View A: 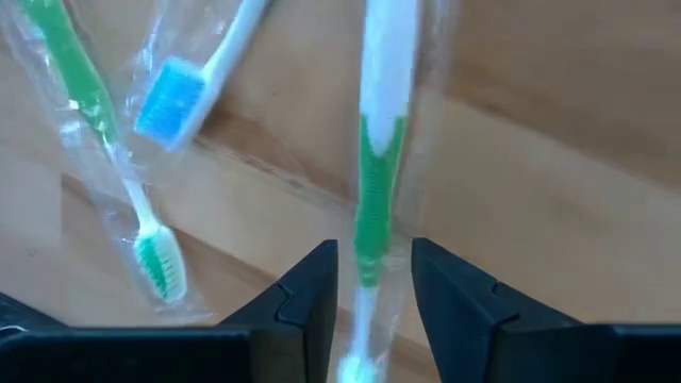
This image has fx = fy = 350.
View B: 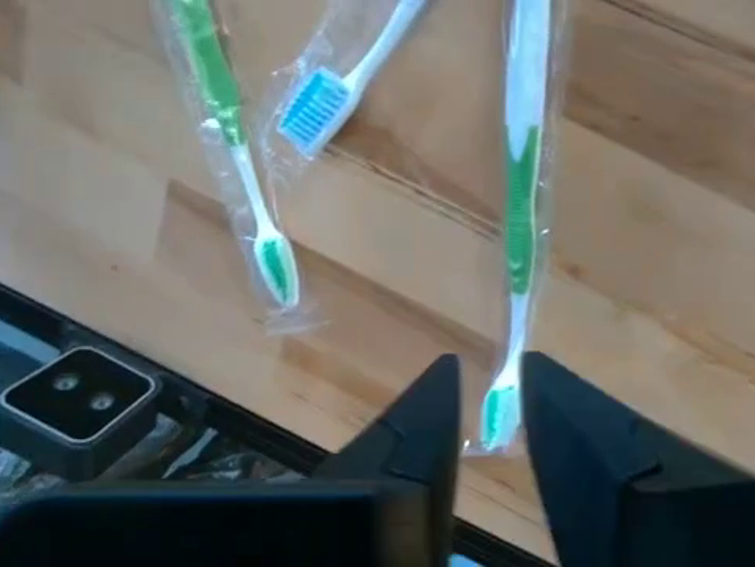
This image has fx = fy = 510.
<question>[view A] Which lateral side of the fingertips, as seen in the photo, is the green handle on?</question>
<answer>left</answer>
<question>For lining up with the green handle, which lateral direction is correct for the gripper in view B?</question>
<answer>right</answer>
